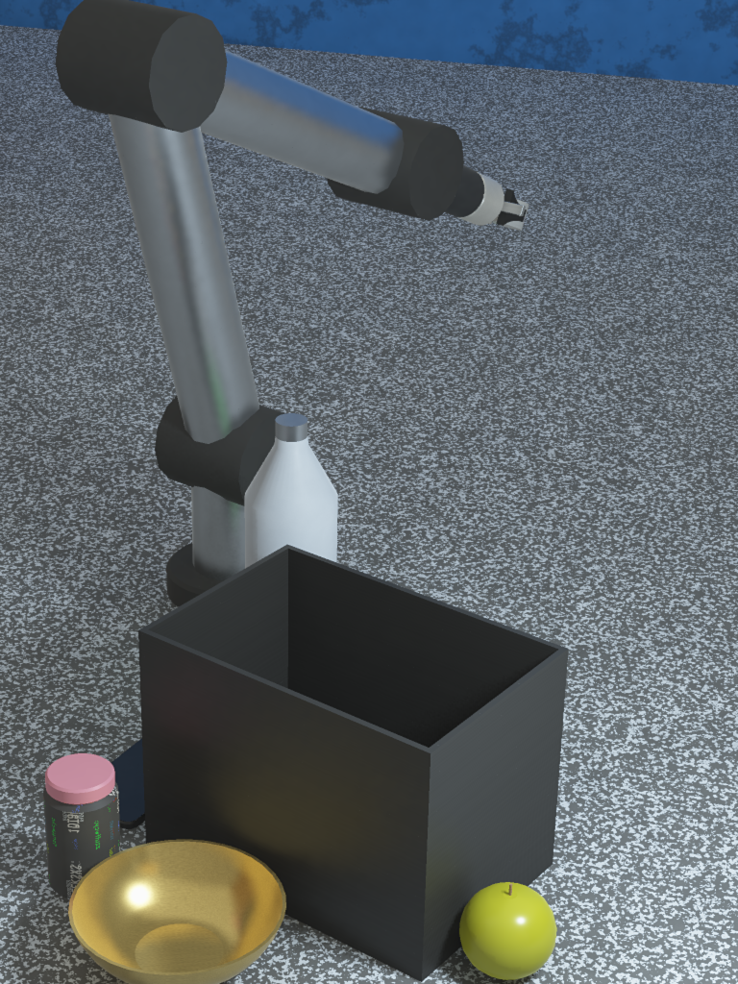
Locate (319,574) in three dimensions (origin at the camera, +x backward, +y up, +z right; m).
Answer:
(-1.804, -0.074, -0.045)

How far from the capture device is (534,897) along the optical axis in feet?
5.281

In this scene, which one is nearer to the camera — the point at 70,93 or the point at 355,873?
the point at 355,873

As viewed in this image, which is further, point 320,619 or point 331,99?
point 331,99

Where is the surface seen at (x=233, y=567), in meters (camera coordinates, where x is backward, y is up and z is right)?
(-2.137, -0.081, -0.144)

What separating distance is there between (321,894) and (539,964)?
19.0 centimetres

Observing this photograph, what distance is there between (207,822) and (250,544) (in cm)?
29.0

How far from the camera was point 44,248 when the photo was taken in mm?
3198

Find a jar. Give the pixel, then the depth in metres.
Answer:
[79,818], 1.659 metres

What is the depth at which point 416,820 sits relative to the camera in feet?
5.101

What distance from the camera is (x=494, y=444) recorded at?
2.556m

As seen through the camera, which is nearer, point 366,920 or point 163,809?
point 366,920

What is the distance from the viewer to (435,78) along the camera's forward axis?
4.211m

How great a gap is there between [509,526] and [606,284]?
33.60 inches

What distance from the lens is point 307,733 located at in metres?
1.596

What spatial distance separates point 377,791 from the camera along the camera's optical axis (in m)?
1.571

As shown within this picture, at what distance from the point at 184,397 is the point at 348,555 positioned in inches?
13.09

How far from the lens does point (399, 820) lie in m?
1.567
